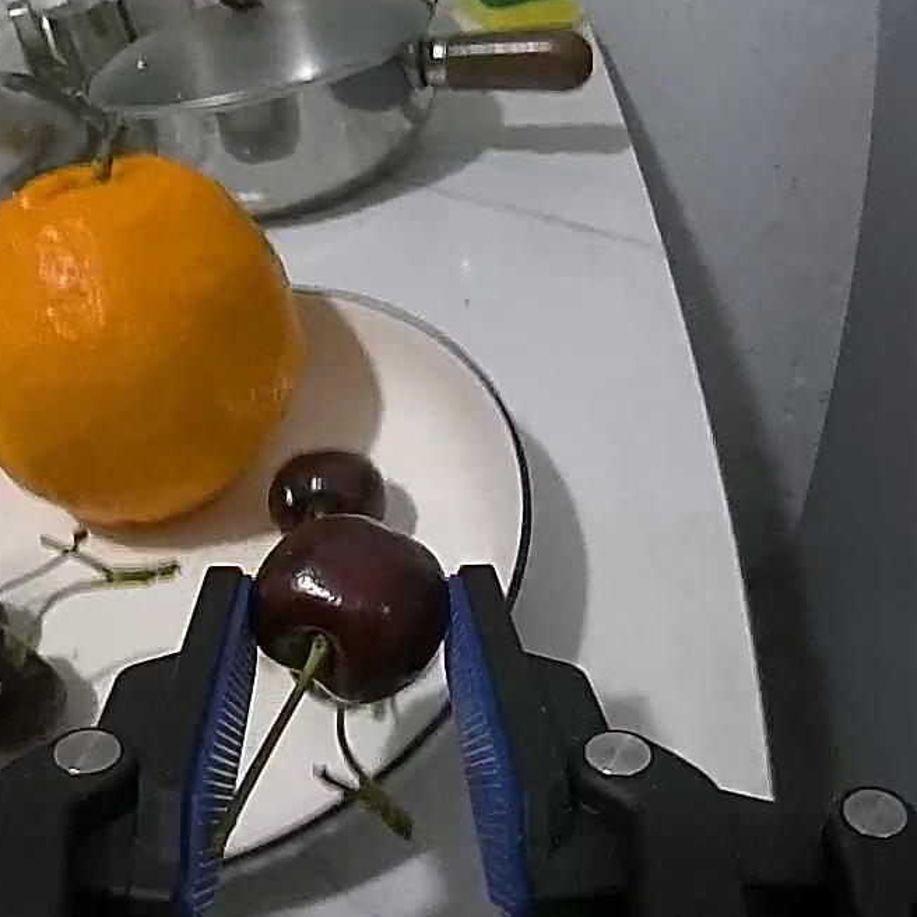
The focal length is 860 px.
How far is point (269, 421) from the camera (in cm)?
20.7
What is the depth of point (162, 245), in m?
0.19
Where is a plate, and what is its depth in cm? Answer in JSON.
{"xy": [394, 392], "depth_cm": 23.8}
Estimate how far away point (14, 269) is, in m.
0.19
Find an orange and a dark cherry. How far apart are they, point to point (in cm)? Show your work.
Orange: at (122, 348), depth ~ 17.9 cm
Dark cherry: at (355, 582), depth ~ 11.2 cm
Gap in the image plane ~ 5.9 cm
Depth gap = 17.9 - 11.2 = 6.7 cm
Distance = sqrt(gap in the image plane**2 + depth gap**2) = sqrt(5.9**2 + 6.7**2) = 8.9 cm
